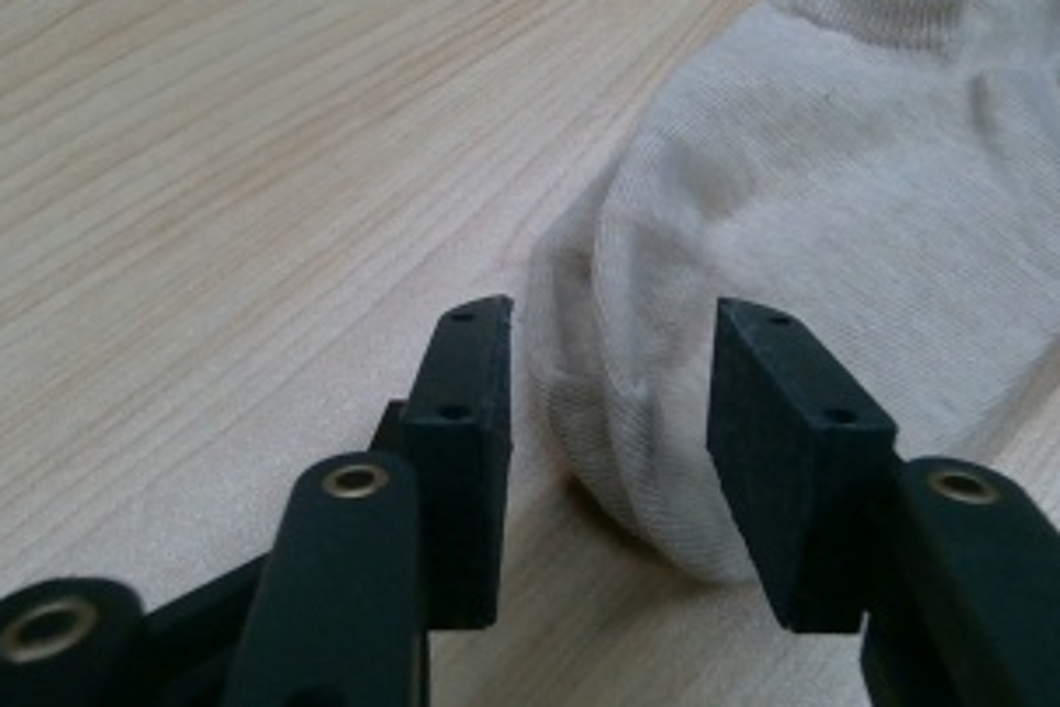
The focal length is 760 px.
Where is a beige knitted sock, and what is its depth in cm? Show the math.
Pixel: (897, 169)
Endpoints: (698, 57), (1026, 373)
Span in pixels = √((1026 - 698)² + (373 - 57)²) = 455 px
Physical span ≈ 8.1 cm
Distance = focal length × physical span / span in pixels = 760 × 8.1 / 455 = 13.5 cm
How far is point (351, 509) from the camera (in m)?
0.065
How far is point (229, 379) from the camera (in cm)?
13.6
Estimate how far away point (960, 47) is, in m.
0.162
